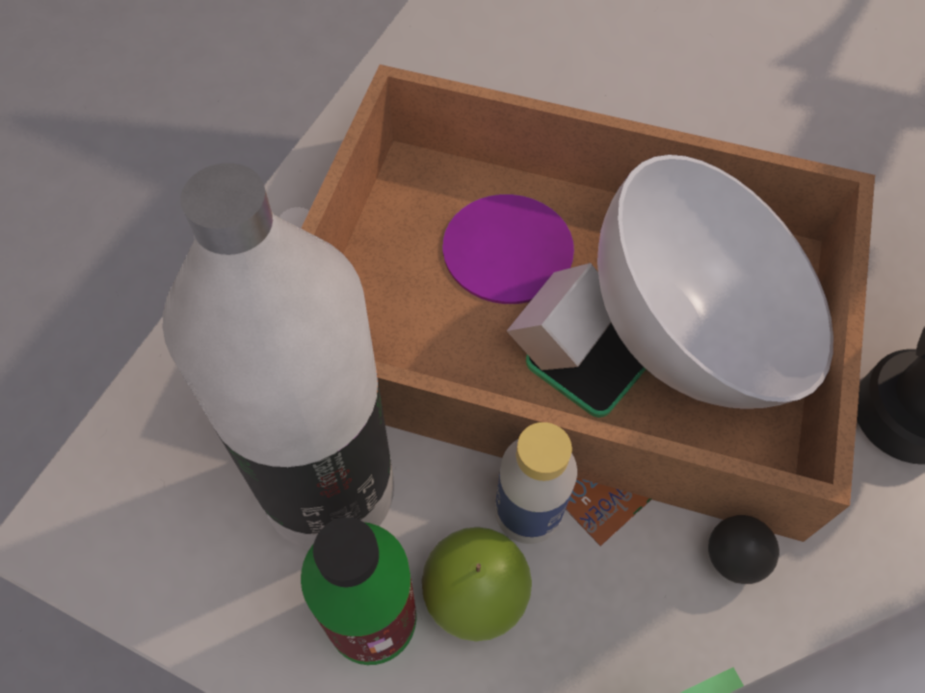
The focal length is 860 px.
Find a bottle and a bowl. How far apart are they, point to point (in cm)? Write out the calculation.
Bottle: pixel (360, 590), depth ≈ 41.2 cm
Bowl: pixel (712, 288), depth ≈ 63.4 cm
Gap across the image ≈ 28.4 cm
Depth gap = 63.4 − 41.2 = 22.2 cm
Total distance = √(gap across the image² + depth gap²) = √(28.4² + 22.2²) = 36.0 cm
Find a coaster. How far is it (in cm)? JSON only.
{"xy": [506, 247], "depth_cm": 66.9}
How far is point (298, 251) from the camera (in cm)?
34.0
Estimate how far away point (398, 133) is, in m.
0.72
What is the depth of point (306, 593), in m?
0.43
